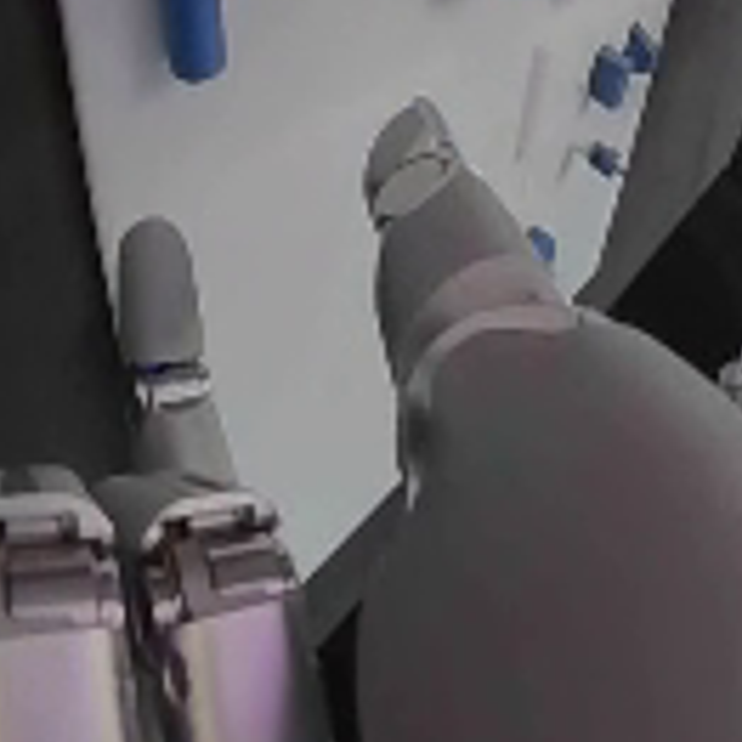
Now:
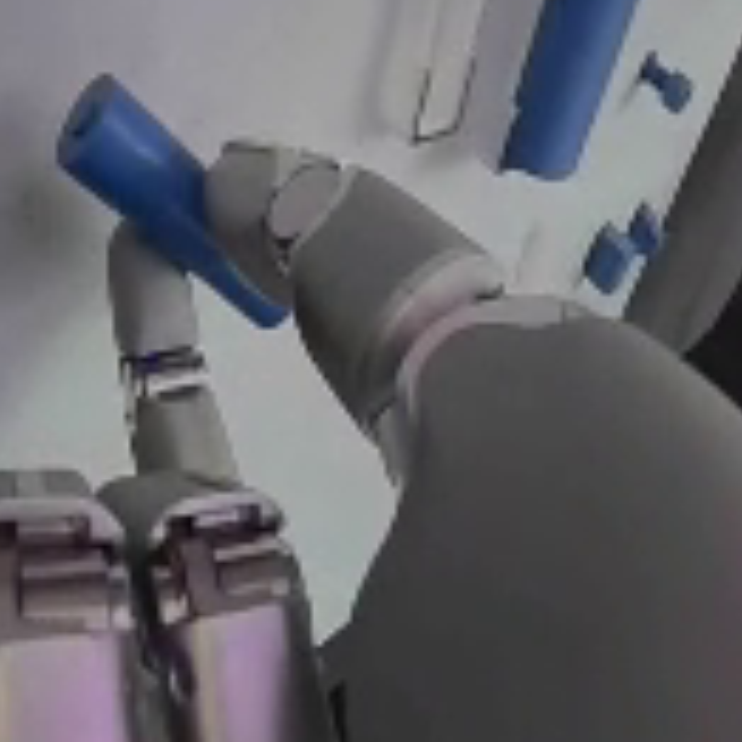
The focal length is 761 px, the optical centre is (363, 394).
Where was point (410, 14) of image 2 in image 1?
out of view
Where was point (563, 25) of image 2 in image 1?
out of view
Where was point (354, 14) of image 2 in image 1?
out of view
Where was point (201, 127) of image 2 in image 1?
out of view
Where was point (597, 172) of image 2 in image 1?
out of view
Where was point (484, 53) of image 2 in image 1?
out of view
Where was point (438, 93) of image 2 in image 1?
out of view
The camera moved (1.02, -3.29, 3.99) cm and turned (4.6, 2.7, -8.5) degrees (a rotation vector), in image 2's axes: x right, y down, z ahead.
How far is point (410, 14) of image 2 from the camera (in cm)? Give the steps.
In image 1: out of view, so can't triangulate
Depth ≈ 17.7 cm
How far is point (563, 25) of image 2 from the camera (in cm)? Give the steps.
In image 1: out of view, so can't triangulate
Depth ≈ 18.3 cm
